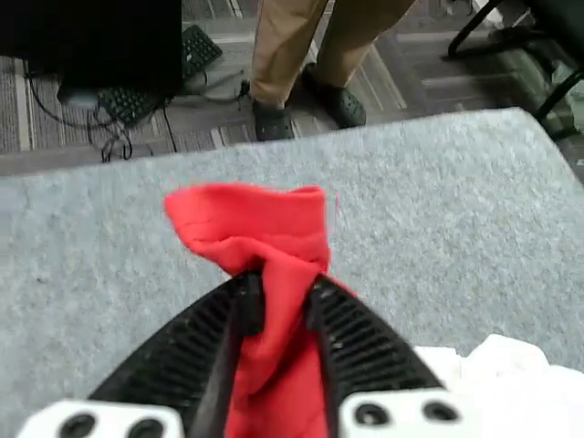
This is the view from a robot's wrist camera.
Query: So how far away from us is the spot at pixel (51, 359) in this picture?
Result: 30.4 cm
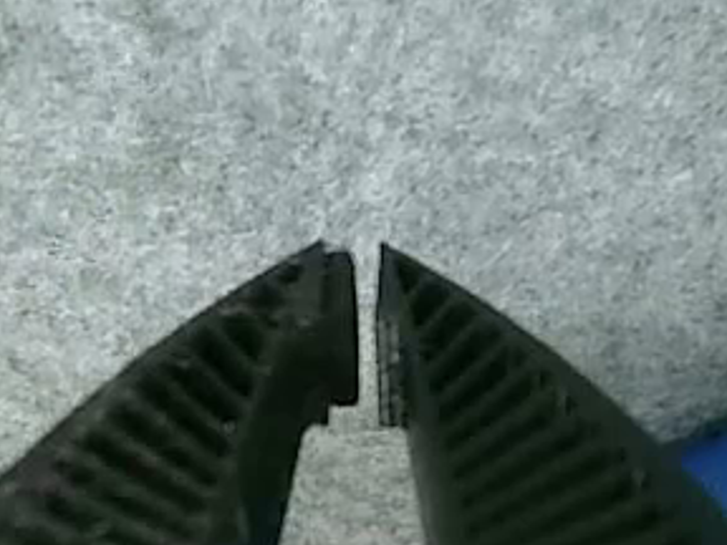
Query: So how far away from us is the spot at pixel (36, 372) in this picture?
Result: 21.0 cm
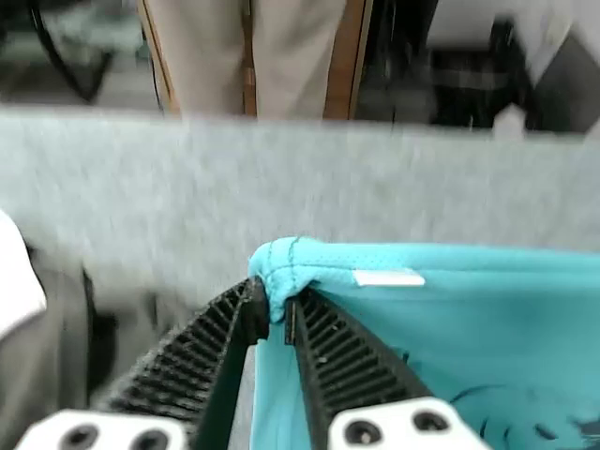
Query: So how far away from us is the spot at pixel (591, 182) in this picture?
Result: 30.1 cm
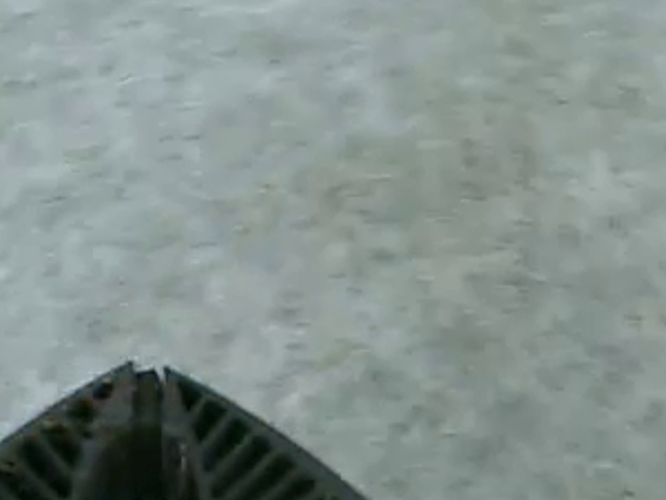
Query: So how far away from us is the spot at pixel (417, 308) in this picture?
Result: 25.3 cm
